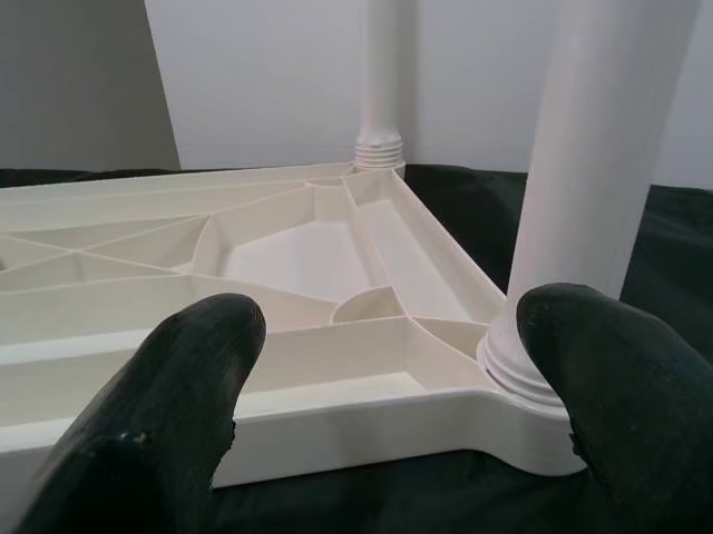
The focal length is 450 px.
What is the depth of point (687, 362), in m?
0.065
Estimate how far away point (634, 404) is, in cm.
6.6
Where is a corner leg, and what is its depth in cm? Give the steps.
Pixel: (584, 167)
Edge pixels: (527, 180), (642, 212)
Size in the image = √((642 - 527)² + (212 - 180)²) = 119 px
Physical size ≈ 3.6 cm
Depth = focal length · physical size / size in the image = 450 · 3.6 / 119 = 13.6 cm
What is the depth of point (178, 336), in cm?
7.3
